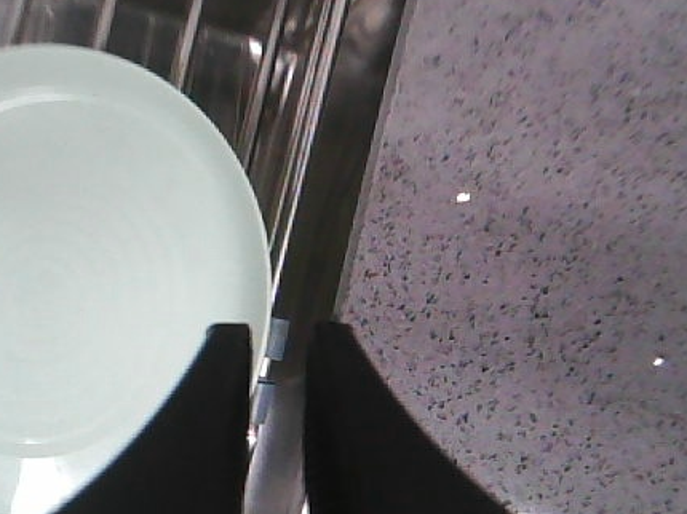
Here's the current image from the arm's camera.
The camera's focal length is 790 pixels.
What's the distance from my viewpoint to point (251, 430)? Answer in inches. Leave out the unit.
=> 11.1
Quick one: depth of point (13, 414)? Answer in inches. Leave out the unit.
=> 11.3
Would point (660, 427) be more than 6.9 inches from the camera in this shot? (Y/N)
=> Y.
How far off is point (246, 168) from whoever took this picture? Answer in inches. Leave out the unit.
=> 12.2
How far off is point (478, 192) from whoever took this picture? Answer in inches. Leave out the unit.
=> 11.1
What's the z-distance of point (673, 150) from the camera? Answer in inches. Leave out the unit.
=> 11.7
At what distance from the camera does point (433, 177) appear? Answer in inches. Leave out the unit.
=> 11.0
